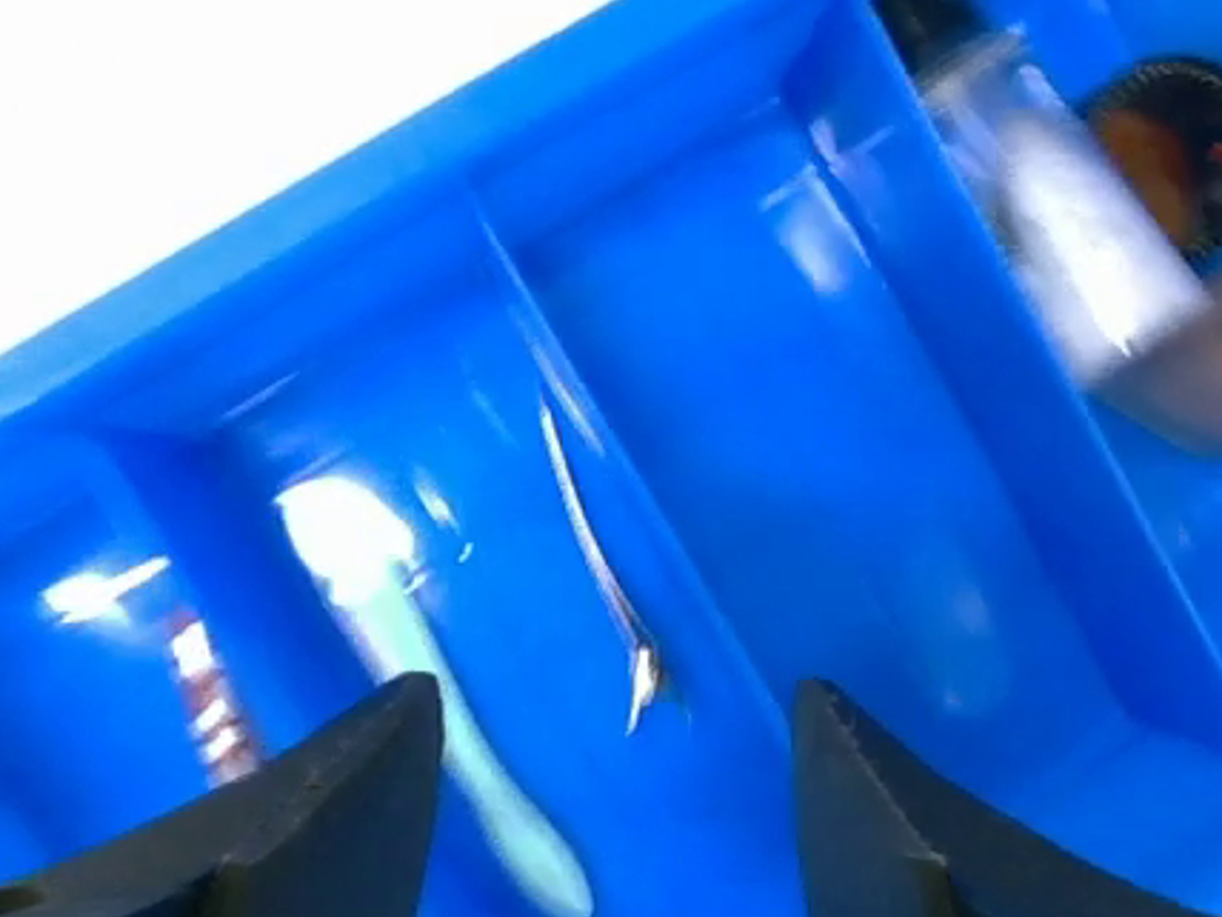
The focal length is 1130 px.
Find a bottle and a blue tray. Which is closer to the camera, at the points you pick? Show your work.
Bottle: at (1109, 287), depth ≈ 21.5 cm
Blue tray: at (683, 235), depth ≈ 26.2 cm
Depths: 21.5 < 26.2
Answer: bottle
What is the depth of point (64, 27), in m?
0.249
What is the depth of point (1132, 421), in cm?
27.4
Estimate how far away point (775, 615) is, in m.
0.270
